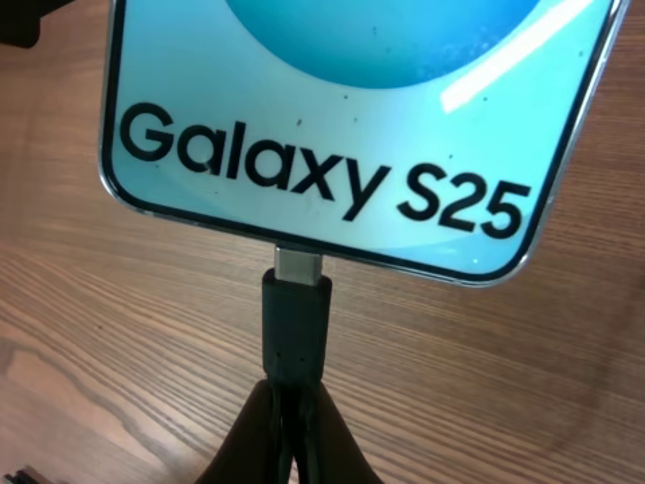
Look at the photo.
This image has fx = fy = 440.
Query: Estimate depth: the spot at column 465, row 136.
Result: 2.8 inches.
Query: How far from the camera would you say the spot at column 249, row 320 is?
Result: 14.7 inches.
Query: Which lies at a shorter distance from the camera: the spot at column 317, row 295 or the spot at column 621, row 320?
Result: The spot at column 317, row 295.
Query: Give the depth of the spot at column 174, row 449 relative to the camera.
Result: 15.1 inches.
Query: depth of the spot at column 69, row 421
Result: 17.2 inches.
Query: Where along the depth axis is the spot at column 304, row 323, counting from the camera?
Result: 3.4 inches.
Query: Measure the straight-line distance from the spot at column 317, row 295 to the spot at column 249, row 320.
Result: 11.8 inches.
